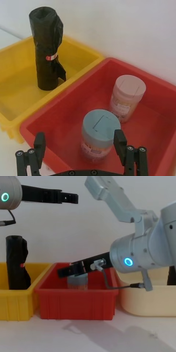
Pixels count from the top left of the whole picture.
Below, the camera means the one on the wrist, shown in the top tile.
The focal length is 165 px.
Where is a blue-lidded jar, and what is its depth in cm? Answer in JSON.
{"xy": [101, 133], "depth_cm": 20.5}
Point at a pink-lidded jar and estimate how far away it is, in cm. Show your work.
Location: (128, 96)
Edges: (112, 91), (137, 104)
Apparent span = sqrt((137 - 112)**2 + (104 - 91)**2) = 28 px
Physical span ~ 4.7 cm
Distance from the camera = focal length * physical span / apparent span = 165 * 4.7 / 28 = 27.7 cm
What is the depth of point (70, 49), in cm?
39.4
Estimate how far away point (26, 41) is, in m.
0.38
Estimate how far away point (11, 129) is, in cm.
22.8
